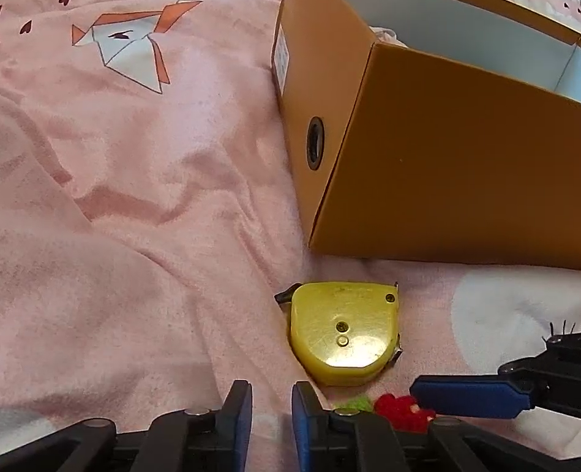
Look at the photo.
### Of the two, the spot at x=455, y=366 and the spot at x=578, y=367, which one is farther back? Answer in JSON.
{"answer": "spot at x=455, y=366"}

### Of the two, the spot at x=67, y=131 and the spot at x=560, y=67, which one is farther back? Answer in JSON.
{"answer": "spot at x=560, y=67"}

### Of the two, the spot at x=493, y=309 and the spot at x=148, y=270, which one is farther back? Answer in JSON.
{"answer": "spot at x=493, y=309"}

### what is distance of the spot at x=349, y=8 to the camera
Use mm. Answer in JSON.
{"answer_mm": 187}

